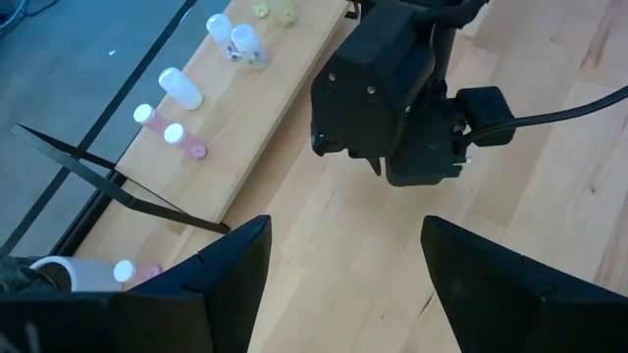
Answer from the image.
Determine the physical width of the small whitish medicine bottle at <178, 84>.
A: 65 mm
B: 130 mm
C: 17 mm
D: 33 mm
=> D
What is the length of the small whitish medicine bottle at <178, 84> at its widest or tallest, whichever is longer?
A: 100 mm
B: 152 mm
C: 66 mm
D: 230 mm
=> C
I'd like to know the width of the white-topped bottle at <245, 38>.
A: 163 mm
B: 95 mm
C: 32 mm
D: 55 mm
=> C
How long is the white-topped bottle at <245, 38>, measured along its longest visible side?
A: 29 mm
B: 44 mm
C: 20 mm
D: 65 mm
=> D
